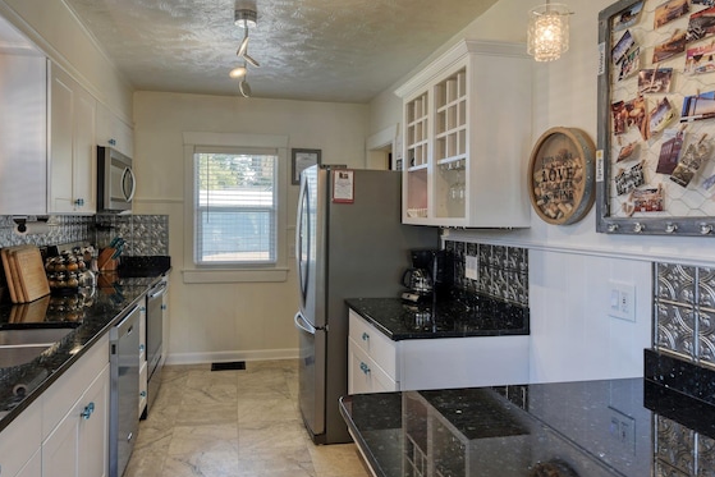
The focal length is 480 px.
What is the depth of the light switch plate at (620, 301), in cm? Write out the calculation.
Edges: (622, 282), (622, 319)
Physical span ~ 12.8 cm
Span in the image = 319 - 282 = 37 px
Distance = focal length * physical span / span in the image = 480 * 12.8 / 37 = 166.1 cm
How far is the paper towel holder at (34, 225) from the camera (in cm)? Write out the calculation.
Edges: (14, 226), (56, 224)
Physical span ~ 22.6 cm
Span in the image = sqrt((56 - 14)**2 + (226 - 224)**2) = 42 px
Distance = focal length * physical span / span in the image = 480 * 22.6 / 42 = 258.3 cm
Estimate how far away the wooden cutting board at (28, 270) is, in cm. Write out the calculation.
Edges: (24, 246), (36, 300)
Physical span ~ 29.2 cm
Span in the image = sqrt((36 - 24)**2 + (300 - 246)**2) = 55 px
Distance = focal length * physical span / span in the image = 480 * 29.2 / 55 = 254.8 cm
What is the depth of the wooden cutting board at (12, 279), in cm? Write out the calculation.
Edges: (6, 247), (18, 304)
Physical span ~ 28.7 cm
Span in the image = sqrt((18 - 6)**2 + (304 - 247)**2) = 58 px
Distance = focal length * physical span / span in the image = 480 * 28.7 / 58 = 237.5 cm
